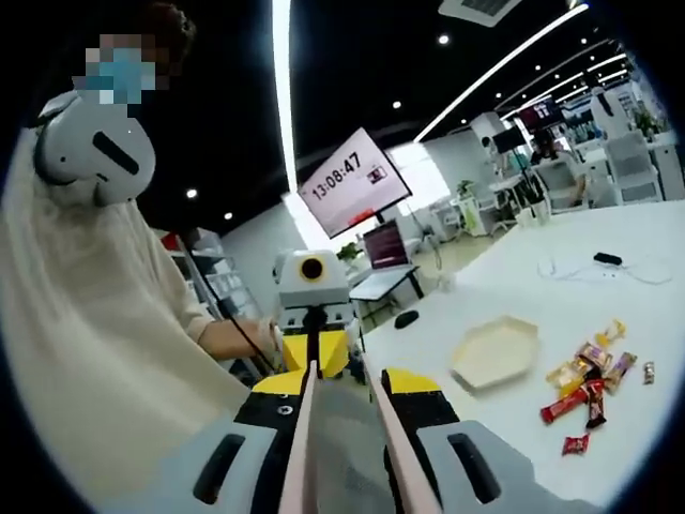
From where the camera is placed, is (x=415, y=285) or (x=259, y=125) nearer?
(x=415, y=285)

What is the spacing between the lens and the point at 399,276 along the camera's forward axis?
1012mm

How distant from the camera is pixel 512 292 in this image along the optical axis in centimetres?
55.6

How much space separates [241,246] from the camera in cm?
455.8

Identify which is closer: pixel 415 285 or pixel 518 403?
pixel 518 403

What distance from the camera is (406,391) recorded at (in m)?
0.08

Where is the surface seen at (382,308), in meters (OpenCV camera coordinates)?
(0.502, 0.599, 3.084)

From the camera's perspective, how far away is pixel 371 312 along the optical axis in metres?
3.18

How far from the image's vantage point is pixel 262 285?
4572 mm

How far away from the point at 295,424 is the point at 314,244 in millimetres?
4644

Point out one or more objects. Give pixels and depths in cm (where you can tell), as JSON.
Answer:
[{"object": "wrapped snacks", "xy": [592, 386]}, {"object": "container", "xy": [495, 353], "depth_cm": 39.6}]

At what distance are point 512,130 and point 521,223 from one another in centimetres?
319.3

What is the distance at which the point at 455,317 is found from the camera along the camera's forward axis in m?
0.64

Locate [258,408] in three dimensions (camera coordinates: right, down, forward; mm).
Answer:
(-32, 52, 66)

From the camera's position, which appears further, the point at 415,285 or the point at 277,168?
the point at 277,168

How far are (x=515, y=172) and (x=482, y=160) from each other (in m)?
2.41

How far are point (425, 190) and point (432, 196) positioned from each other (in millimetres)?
240

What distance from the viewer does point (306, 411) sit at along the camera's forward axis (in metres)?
0.07
